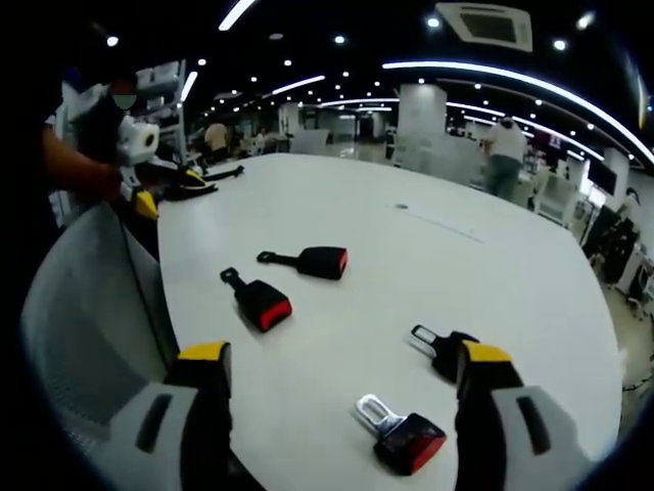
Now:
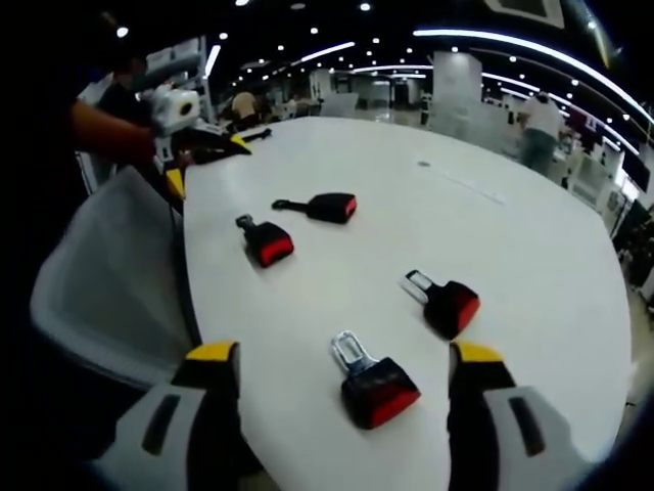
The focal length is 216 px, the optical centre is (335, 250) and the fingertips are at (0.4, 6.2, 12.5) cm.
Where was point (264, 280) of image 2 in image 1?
[265, 347]
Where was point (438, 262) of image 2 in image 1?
[436, 311]
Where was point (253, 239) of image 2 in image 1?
[247, 302]
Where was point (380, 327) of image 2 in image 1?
[395, 384]
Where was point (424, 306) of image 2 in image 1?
[432, 359]
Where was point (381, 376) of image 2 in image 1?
[413, 432]
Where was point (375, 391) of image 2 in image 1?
[411, 445]
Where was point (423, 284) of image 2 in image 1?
[428, 338]
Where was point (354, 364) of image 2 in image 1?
[381, 425]
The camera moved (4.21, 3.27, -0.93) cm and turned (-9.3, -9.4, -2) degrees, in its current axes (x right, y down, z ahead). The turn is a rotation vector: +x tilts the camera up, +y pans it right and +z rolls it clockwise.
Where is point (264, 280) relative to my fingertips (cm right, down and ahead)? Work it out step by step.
Match in image 1: (265, 347)
Lens distortion: too large to triangulate
Depth by eye ≈ 25.3 cm
Right of the camera ≈ -8.7 cm
Down from the camera ≈ 3.8 cm
Offset = (right, down, depth) − fingertips = (-8.7, 3.8, 25.3) − (0.4, 6.2, 12.5) = (-9.1, -2.4, 12.8) cm
Between the fingers? no
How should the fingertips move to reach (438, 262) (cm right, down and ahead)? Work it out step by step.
Match in image 1: (436, 311)
Lens distortion: large, but it has little effect on this depth
With the camera's turn undone = (436, 311) rotated by (9.3, 9.4, 2) degrees = (477, 283)
Parallax in x = 477 − 438 = 39 px
Pixels from centre = 477 − 335 = 142 px
Depth = (focal length × move right − pixels from centre × move ahead) / parallax = (216 × 4.21 − 142 × (-0.93)) / 39 = (909.36 − (-132.06)) / 39 = 1041.42 / 39 = 26.7 cm
Right of the camera ≈ 14.0 cm
Down from the camera ≈ 1.6 cm
Offset = (right, down, depth) − fingertips = (14.0, 1.6, 26.7) − (0.4, 6.2, 12.5) = (13.6, -4.6, 14.2) cm
Between the fingers? no
